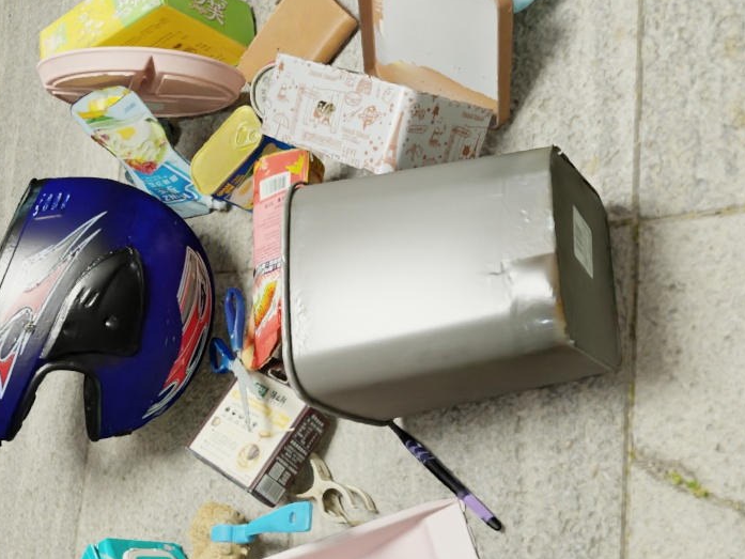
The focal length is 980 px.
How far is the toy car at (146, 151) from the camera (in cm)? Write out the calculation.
Opposite edges: (146, 113), (146, 181)
Actual span ≈ 8.3 cm
Apparent span = 181 - 113 = 68 px
Distance from the camera = focal length × actual span / apparent span = 980 × 8.3 / 68 = 119.6 cm
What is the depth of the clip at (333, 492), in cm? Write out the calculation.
Opposite edges: (310, 461), (378, 514)
Actual span ≈ 8.3 cm
Apparent span = √((378 - 310)² + (514 - 461)²) = 86 px
Distance from the camera = focal length × actual span / apparent span = 980 × 8.3 / 86 = 94.6 cm
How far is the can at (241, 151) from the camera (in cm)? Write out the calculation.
Opposite edges: (261, 121), (198, 190)
Actual span ≈ 10.0 cm
Apparent span = √((261 - 198)² + (190 - 121)²) = 93 px
Distance from the camera = focal length × actual span / apparent span = 980 × 10.0 / 93 = 105.4 cm
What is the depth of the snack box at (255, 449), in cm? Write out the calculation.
Opposite edges: (219, 402), (306, 462)
Actual span ≈ 10.5 cm
Apparent span = √((306 - 219)² + (462 - 402)²) = 106 px
Distance from the camera = focal length × actual span / apparent span = 980 × 10.5 / 106 = 97.1 cm
